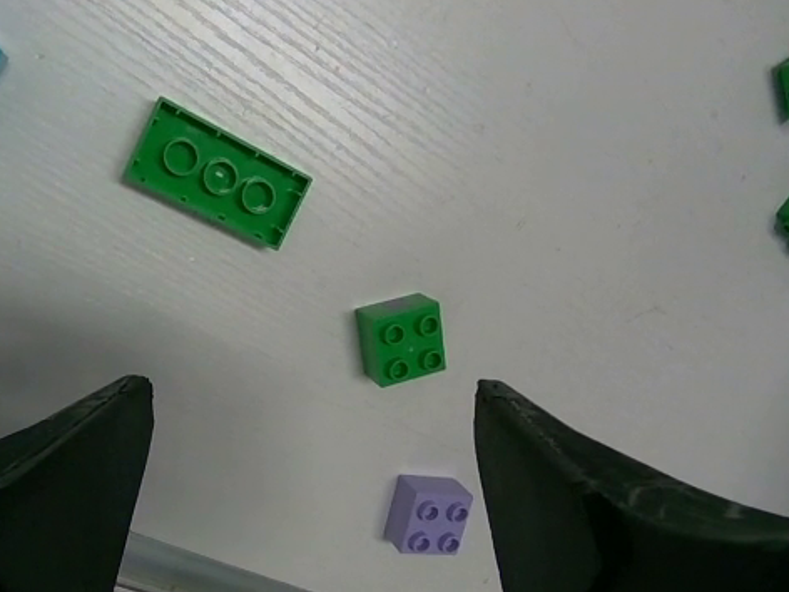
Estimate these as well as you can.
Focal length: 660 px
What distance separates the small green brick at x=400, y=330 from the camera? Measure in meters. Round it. Roughly 0.27 meters
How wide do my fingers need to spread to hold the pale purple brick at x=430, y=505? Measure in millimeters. Roughly 35 millimeters
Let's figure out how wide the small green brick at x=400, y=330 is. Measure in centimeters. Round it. Roughly 4 centimeters
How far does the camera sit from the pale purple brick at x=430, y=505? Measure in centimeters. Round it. Roughly 30 centimeters
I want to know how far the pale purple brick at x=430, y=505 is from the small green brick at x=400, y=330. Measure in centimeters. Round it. Roughly 9 centimeters
